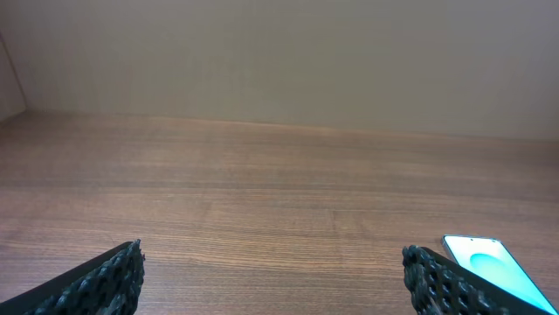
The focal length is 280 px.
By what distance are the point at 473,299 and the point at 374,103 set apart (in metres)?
0.59

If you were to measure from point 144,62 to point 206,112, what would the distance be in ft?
0.52

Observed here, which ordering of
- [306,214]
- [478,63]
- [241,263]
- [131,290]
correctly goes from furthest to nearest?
1. [478,63]
2. [306,214]
3. [241,263]
4. [131,290]

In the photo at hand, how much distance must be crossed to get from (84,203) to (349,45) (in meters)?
0.52

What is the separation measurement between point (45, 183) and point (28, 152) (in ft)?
0.39

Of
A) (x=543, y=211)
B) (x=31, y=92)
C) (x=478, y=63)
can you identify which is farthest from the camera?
(x=31, y=92)

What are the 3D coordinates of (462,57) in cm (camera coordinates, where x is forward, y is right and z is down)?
(55.9, 36.3, -20.2)

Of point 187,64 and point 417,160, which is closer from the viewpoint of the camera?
point 417,160

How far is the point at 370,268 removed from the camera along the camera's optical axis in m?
0.31

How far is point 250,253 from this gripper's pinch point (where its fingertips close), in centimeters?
23.4

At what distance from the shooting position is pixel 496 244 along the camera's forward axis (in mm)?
339

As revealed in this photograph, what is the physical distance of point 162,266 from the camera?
29.3cm

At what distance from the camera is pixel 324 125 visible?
25.22 inches

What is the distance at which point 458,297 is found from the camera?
0.239 ft

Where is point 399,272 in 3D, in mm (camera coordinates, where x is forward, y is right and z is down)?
(304, 129, 123)

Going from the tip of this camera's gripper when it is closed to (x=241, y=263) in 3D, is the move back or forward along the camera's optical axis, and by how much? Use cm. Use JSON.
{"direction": "forward", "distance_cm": 20.7}

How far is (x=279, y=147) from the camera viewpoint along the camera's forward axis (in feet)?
1.76

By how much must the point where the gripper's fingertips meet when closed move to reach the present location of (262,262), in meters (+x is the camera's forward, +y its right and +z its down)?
(0.211, -0.018, 0.078)

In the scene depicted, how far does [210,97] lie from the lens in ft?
2.02

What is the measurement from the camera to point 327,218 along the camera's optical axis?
37.4cm

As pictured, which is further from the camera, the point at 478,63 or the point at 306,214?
the point at 478,63

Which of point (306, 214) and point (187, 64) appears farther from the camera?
point (187, 64)

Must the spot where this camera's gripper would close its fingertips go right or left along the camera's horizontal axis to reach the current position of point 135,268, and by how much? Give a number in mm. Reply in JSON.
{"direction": "left", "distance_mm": 47}

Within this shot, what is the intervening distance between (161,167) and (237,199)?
15.0cm

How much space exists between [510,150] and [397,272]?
0.47 meters

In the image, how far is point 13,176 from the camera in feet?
1.35

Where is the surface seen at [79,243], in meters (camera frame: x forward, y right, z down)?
(0.313, -0.225, 0.095)
